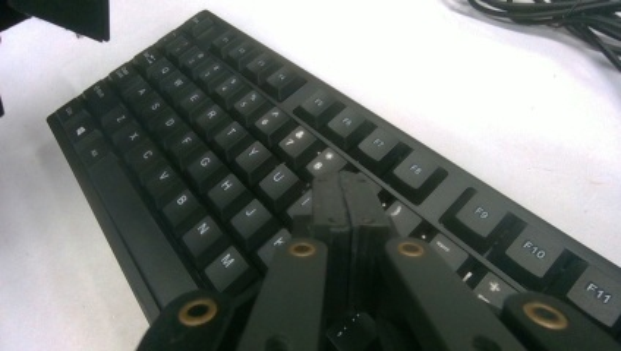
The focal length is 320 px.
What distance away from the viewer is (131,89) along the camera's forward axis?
18.9 centimetres

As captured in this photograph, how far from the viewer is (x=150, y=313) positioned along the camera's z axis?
121mm

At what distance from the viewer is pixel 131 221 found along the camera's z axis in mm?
142

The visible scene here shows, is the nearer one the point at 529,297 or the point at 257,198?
the point at 529,297

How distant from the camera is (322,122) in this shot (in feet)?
0.489

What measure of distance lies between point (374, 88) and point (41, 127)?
0.224 metres

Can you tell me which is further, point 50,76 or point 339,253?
point 50,76

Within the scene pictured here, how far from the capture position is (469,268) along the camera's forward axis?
10.3cm

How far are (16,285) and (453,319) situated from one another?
0.199 m

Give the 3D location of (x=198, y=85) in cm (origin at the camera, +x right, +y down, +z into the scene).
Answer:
(-6.5, -5.2, 18.5)

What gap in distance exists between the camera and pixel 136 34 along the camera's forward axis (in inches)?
10.22

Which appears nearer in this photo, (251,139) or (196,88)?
(251,139)

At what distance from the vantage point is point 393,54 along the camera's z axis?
0.638 ft

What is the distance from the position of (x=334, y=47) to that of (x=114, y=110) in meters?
0.139

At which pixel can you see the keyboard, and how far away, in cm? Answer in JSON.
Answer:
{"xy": [213, 146], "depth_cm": 15.7}

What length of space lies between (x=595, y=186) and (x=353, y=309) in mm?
122

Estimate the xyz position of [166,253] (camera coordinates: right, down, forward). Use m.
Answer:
(-0.059, 0.032, 0.129)

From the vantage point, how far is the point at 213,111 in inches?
6.47
